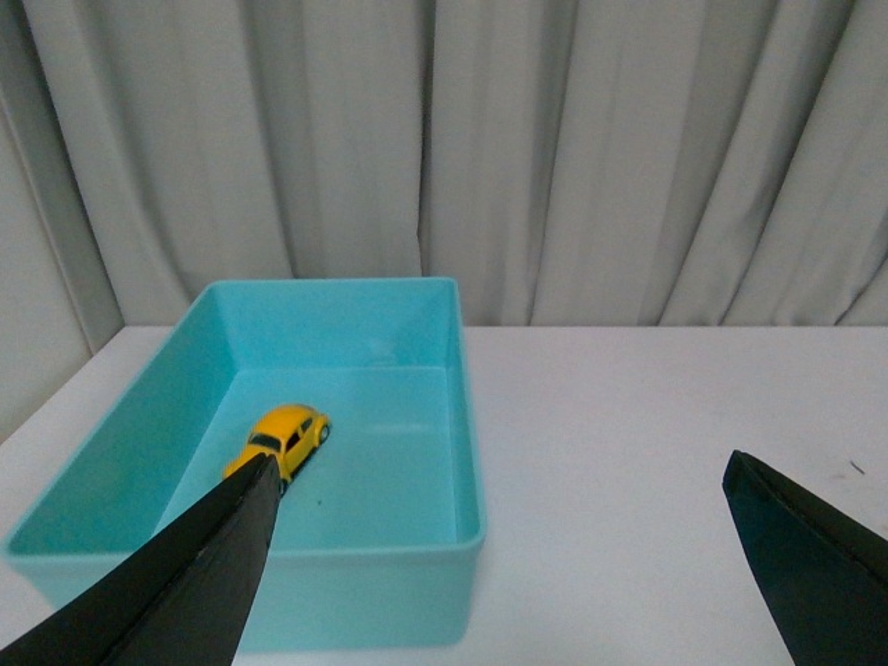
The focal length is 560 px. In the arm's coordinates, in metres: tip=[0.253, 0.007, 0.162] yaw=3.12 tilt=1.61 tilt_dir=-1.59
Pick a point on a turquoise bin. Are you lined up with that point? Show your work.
Turquoise bin: at (471, 459)
Going straight down, the gripper lands: below the picture
Offset right in the picture ~ 0.008 m
Offset up in the picture ~ 0.167 m
Picture right, in the arm's axes = (cos(yaw), sin(yaw)) = (cos(3.12), sin(3.12)) = (-1.000, 0.022)
Picture up, in the arm's axes = (-sin(yaw), cos(yaw)) = (-0.022, -1.000)
Move = offset right * picture right + offset up * picture up = 0.008 * (-1.000, 0.022) + 0.167 * (-0.022, -1.000) = (-0.012, -0.167) m
Goal = tip + move = (0.253, 0.007) + (-0.012, -0.167) = (0.241, -0.160) m
Distance to move = sqrt((-0.012)**2 + (-0.167)**2) = 0.167 m
Lined up (within 0.02 m)? 0.167 >= 0.02, so no
